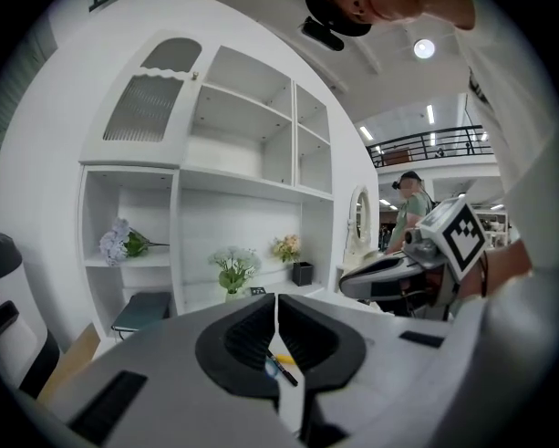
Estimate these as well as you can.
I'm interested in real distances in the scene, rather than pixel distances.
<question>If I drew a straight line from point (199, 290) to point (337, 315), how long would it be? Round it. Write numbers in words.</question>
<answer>Sixty-six centimetres</answer>
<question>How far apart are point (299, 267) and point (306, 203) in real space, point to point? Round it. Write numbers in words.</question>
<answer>Forty centimetres</answer>
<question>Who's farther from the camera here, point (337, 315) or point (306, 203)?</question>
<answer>Point (306, 203)</answer>
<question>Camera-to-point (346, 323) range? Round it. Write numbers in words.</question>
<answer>Six centimetres</answer>
